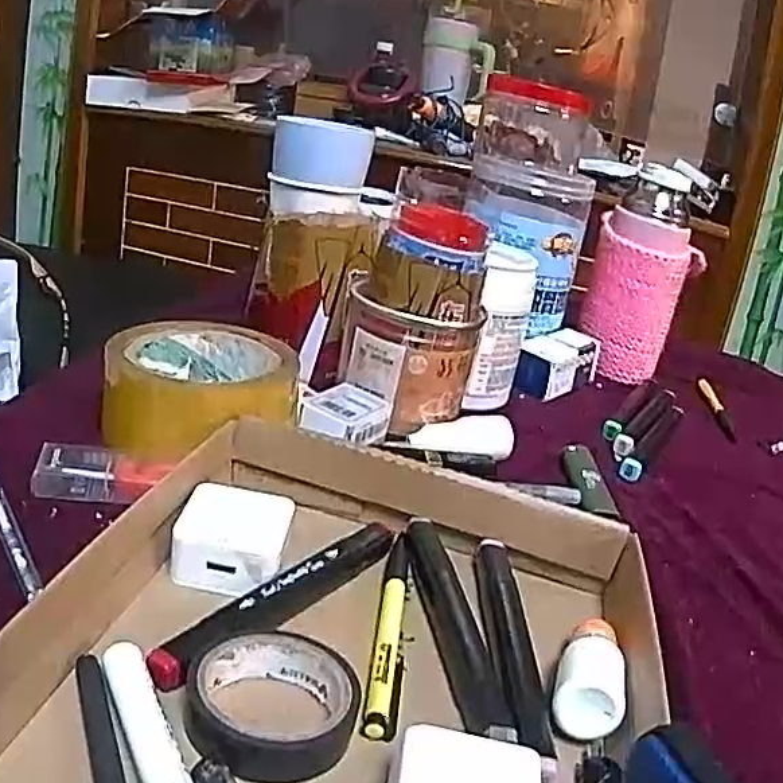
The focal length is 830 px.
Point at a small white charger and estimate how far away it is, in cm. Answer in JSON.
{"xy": [232, 538], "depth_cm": 33.5}
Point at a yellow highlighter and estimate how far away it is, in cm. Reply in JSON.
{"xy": [388, 641], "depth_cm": 31.1}
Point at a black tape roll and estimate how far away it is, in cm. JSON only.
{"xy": [271, 706], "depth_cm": 28.2}
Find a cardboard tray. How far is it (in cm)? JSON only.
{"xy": [643, 641], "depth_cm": 30.1}
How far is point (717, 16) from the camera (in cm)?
117.3
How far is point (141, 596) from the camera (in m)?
0.330
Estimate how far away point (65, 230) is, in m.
1.581
